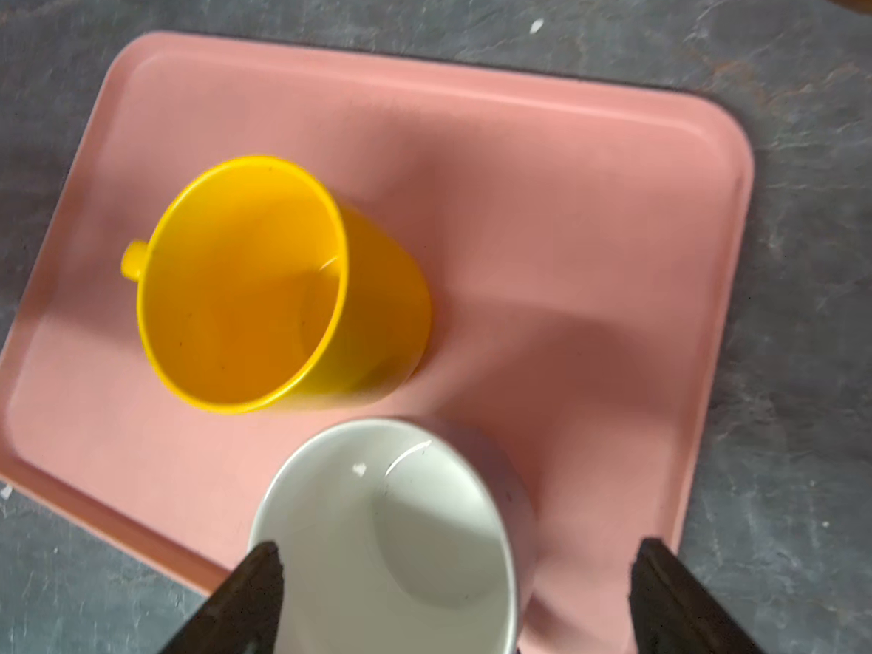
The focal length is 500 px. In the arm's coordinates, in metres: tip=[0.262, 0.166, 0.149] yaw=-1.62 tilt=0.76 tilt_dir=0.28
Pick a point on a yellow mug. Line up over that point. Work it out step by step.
Yellow mug: pixel (342, 312)
Spot straight below the gripper: (496, 521)
Error right in the picture: about -0.042 m
Error up in the picture: about 0.056 m
Picture right, in the arm's axes = (cos(yaw), sin(yaw)) = (cos(-1.62), sin(-1.62)) = (-0.049, -0.999)
Picture up, in the arm's axes = (-sin(yaw), cos(yaw)) = (0.999, -0.049)
Move = error right * picture right + error up * picture up = -0.042 * (-0.049, -0.999) + 0.056 * (0.999, -0.049) = (0.058, 0.039) m
Goal = tip + move = (0.262, 0.166) + (0.058, 0.039) = (0.320, 0.205) m
Distance to move = sqrt(0.058^2 + 0.039^2) = 0.070 m
Lined up before the move (within 0.02 m)? 0.070 >= 0.02, so no
